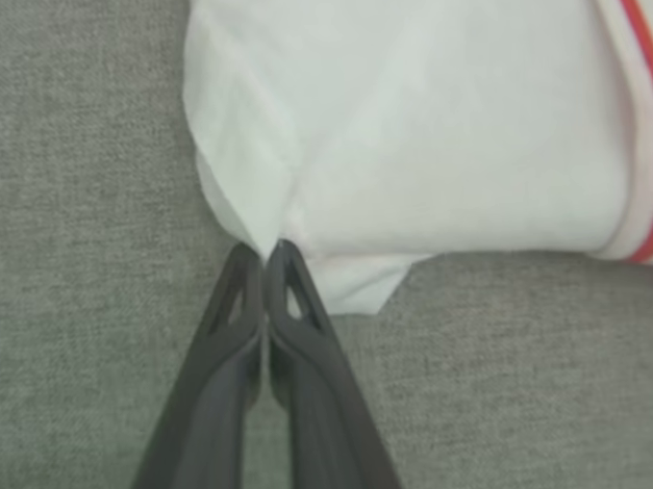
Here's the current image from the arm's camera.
At what distance from the camera does the point at (121, 106) appear? 10.3 centimetres
Give me the depth of the point at (189, 188). 10.5 centimetres
depth of the point at (245, 186) 9.7 centimetres
